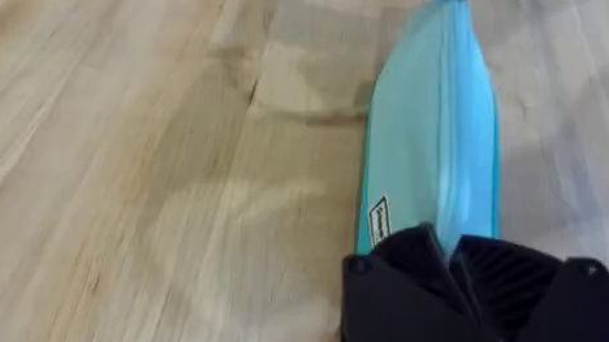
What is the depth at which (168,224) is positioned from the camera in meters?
0.299

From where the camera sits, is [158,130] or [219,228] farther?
[158,130]

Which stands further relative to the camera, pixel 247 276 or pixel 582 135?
pixel 582 135

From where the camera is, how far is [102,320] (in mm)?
263

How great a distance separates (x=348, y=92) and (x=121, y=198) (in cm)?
17.9

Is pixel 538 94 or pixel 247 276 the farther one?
pixel 538 94

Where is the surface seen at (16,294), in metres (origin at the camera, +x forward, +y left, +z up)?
(0.272, 0.160, -0.069)

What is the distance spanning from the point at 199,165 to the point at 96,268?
9.0 centimetres

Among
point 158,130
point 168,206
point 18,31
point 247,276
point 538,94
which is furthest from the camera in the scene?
point 18,31

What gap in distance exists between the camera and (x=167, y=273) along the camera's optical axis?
27.9 centimetres

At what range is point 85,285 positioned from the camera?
27.5 centimetres

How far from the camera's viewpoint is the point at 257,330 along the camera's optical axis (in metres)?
0.259

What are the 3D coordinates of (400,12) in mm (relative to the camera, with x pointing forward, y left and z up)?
(431, -87, 142)

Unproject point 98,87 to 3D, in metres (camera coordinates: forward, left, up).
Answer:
(0.369, 0.153, 0.061)

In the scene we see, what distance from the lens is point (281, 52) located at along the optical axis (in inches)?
15.57

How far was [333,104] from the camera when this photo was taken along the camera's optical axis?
0.362 m

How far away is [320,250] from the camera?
0.948 feet

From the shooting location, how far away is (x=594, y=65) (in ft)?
1.295

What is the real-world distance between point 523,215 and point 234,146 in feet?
0.661

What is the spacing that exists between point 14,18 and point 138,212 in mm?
229

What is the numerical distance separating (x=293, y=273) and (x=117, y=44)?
0.245 metres

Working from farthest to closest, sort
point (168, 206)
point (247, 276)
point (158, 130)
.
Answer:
point (158, 130) > point (168, 206) > point (247, 276)

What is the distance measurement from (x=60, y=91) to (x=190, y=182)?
13.2 centimetres
